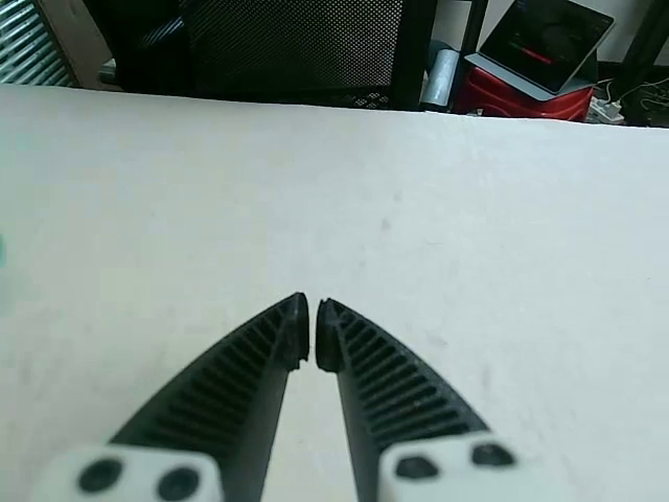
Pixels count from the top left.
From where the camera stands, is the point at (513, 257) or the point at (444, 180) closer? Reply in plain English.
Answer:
The point at (513, 257) is closer.
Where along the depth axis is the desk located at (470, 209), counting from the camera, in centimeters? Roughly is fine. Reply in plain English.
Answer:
35 cm, roughly.
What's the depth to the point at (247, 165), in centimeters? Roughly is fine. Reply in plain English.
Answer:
Somewhere near 38 cm.
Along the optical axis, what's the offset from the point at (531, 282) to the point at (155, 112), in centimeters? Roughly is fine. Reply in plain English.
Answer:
The point at (155, 112) is farther by 13 cm.
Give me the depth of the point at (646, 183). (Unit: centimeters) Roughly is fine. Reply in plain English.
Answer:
I'd say 37 cm.
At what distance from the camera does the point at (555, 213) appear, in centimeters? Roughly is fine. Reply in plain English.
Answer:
34 cm or so.
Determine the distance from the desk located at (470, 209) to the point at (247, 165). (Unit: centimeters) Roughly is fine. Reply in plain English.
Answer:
Straight line: 18 cm.
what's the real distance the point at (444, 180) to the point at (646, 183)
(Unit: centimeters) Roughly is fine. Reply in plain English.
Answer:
About 16 cm apart.
